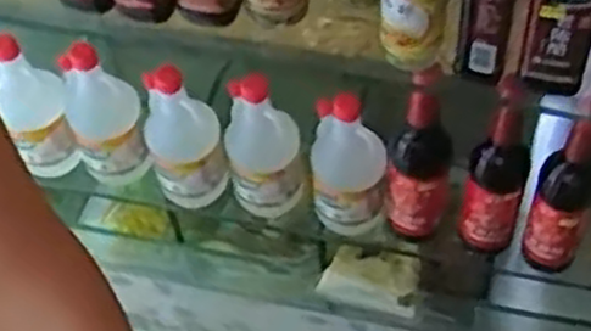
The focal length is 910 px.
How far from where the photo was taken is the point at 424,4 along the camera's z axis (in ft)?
2.688

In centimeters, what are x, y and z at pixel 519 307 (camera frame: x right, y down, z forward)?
(31.1, 19.7, 124.0)

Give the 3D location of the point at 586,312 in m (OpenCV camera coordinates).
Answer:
(0.389, 0.197, 1.185)

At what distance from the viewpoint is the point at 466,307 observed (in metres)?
1.282

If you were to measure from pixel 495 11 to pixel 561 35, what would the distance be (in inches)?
2.60

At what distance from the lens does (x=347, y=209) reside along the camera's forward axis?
3.689 ft

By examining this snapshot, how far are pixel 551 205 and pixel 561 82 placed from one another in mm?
205

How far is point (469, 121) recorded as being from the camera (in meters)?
1.140

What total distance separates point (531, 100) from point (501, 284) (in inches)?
16.20

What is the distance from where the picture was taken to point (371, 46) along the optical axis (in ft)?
4.405

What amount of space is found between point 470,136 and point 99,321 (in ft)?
2.704

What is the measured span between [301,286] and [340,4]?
0.410 meters

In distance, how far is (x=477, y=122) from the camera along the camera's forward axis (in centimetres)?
113.2

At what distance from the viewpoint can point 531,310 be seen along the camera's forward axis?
123.4 cm

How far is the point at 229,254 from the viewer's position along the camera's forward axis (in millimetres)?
1339

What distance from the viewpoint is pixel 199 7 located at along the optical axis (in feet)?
3.078

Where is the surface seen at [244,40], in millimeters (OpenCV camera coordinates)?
(-77, -193, 1411)
